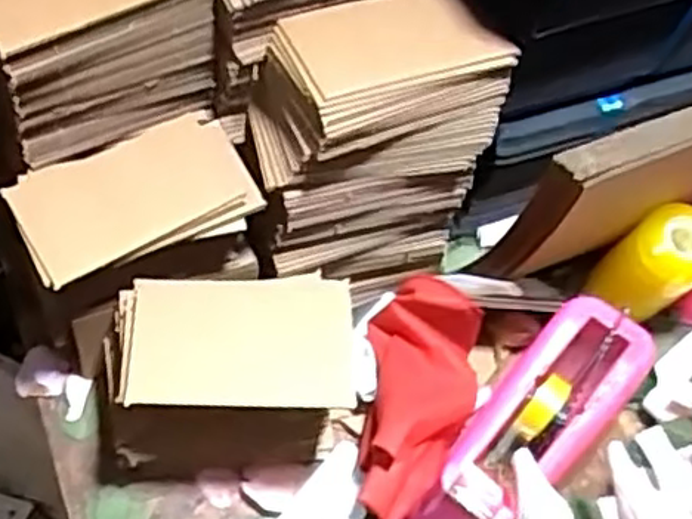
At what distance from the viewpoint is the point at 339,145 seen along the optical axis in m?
0.55

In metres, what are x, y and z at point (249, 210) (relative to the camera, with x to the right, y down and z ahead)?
(-0.066, -0.033, 0.584)

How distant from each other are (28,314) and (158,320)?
159 mm

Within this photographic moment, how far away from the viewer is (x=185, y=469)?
0.60 m

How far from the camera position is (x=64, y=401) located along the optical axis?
638mm

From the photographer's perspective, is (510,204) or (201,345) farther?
(510,204)

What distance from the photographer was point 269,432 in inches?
22.57

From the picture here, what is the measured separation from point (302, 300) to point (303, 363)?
43 millimetres

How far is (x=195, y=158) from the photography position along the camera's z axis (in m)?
0.60

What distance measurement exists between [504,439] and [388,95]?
0.24 m

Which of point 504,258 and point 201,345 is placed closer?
point 201,345

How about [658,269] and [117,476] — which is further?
[658,269]

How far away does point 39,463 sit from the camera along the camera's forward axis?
43.83 inches

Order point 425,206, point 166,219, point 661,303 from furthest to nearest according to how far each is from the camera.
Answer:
point 661,303
point 425,206
point 166,219

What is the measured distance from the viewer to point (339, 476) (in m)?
0.63

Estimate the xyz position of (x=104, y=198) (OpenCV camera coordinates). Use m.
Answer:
(-0.163, -0.041, 0.570)

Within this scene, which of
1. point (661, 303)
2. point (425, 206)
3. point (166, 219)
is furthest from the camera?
point (661, 303)

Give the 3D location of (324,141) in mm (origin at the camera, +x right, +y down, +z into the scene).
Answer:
(-13, -73, 535)

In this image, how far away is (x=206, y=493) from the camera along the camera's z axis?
61.5 centimetres

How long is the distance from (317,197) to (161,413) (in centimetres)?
17.4

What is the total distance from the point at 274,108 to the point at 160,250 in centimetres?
12.5

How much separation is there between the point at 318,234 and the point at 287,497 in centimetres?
18.9

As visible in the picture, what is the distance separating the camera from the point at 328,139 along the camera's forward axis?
0.54 m
